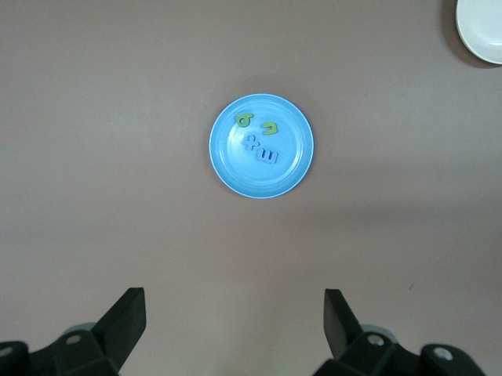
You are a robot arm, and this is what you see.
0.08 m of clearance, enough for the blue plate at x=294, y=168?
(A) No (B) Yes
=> A
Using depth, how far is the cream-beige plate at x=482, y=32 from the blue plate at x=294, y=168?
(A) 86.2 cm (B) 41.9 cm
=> B
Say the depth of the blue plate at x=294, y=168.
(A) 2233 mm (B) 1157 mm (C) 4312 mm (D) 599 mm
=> D
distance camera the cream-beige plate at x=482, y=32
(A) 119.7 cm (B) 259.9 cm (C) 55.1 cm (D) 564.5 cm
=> C
